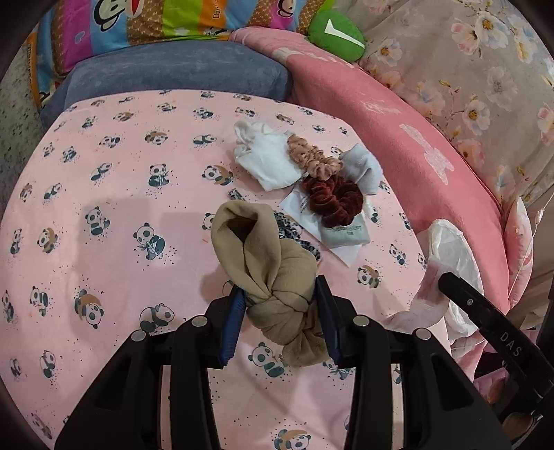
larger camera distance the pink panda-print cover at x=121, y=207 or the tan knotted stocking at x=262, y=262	the pink panda-print cover
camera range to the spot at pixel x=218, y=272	18.1 centimetres
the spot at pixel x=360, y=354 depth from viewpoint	6.1 centimetres
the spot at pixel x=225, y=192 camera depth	22.6 centimetres
